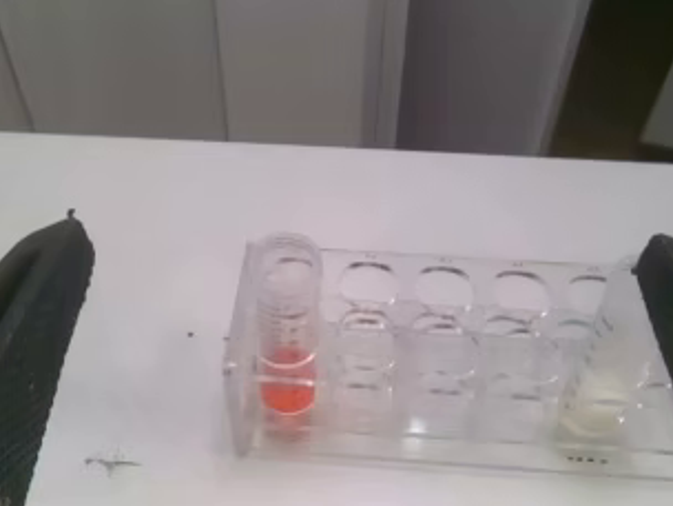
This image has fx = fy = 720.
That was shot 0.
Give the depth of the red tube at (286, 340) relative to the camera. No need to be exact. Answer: 13 inches
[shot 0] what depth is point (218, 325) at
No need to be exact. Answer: 16 inches
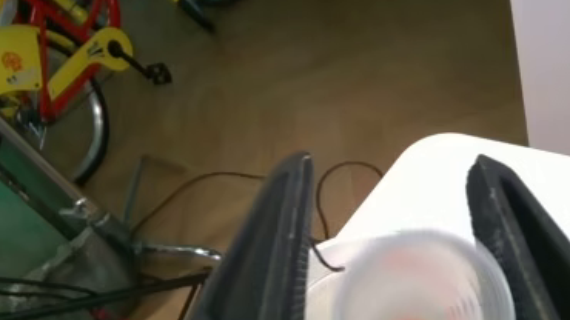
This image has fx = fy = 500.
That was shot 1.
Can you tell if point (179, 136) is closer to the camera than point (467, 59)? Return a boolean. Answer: False
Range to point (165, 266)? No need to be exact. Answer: 58 inches
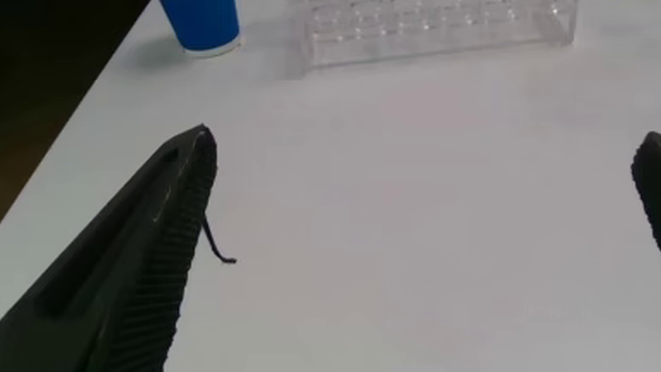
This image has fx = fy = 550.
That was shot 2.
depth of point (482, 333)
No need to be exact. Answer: 11 inches
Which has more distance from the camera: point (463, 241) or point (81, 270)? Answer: Point (463, 241)
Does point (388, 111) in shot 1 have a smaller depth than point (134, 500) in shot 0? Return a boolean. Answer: False
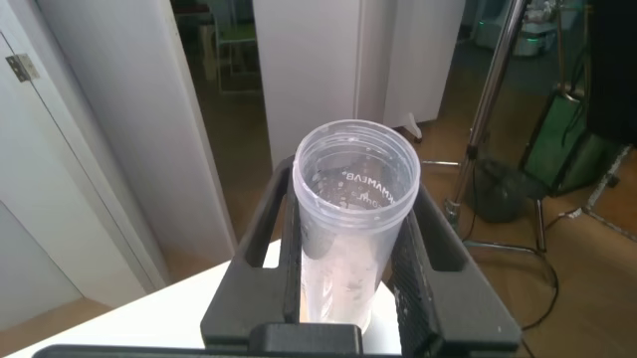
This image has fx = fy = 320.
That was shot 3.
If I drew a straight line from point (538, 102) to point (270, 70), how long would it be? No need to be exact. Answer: 83 inches
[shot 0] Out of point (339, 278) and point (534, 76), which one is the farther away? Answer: Point (534, 76)
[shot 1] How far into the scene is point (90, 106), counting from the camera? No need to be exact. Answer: 90 inches
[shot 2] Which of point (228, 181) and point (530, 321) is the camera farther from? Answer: Point (228, 181)
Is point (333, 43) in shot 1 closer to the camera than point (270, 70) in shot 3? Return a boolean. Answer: False
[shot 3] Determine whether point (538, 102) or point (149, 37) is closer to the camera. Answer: Point (149, 37)
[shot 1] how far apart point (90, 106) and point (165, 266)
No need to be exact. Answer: 43 inches
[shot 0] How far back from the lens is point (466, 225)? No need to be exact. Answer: 19 inches
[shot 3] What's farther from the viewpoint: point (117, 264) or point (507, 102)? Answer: Point (507, 102)
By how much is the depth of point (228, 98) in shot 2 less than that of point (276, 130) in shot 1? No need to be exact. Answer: 54 inches
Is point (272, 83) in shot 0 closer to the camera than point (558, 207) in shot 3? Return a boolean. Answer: True
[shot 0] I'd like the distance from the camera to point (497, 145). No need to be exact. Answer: 49 inches
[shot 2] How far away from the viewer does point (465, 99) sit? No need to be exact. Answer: 16 inches
